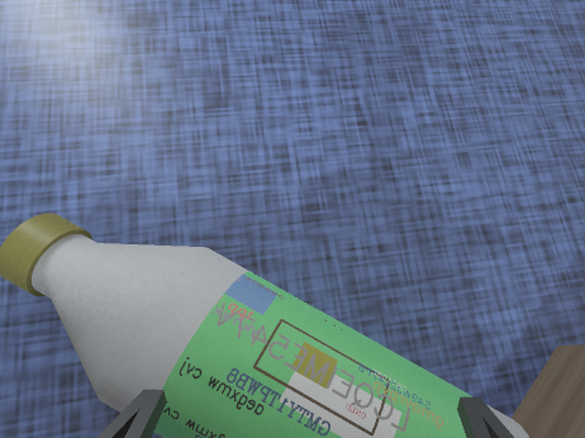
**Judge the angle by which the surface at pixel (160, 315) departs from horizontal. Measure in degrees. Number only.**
5

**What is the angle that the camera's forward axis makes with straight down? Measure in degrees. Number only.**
21

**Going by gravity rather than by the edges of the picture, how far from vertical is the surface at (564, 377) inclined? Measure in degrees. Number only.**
0

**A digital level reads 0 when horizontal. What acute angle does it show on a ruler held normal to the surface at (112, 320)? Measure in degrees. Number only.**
61

